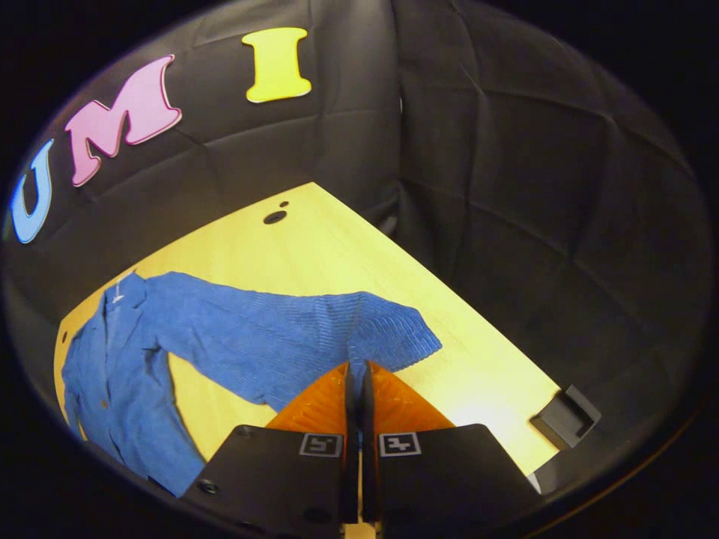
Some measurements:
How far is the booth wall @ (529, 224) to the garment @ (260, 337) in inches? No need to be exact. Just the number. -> 22
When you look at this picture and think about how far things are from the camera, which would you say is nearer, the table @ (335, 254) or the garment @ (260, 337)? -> garment
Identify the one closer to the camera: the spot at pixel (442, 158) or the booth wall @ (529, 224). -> booth wall @ (529, 224)
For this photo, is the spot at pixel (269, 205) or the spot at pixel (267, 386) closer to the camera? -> spot at pixel (267, 386)
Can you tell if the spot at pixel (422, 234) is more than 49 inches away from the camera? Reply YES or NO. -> NO
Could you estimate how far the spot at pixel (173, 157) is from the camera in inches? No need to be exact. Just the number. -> 14
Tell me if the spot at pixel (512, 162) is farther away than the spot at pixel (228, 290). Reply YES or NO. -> YES
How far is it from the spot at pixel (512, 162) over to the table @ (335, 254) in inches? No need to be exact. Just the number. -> 18
